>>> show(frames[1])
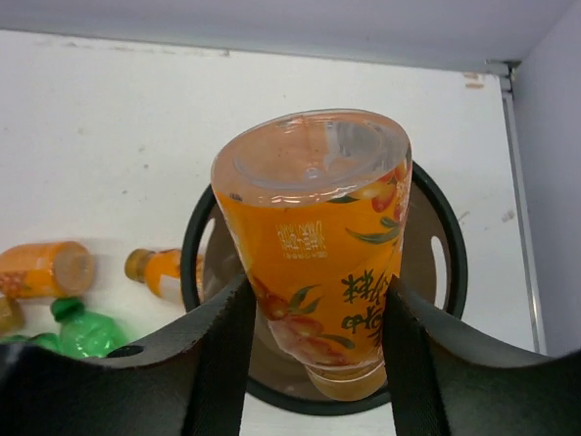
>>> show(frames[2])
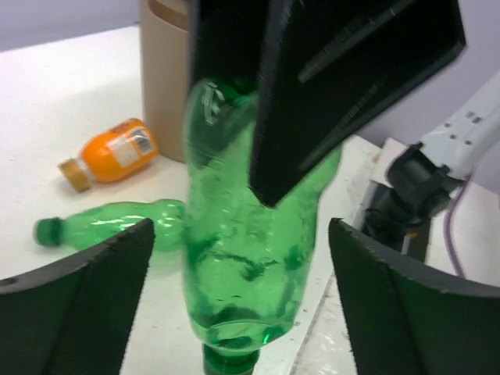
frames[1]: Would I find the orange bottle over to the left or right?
Left.
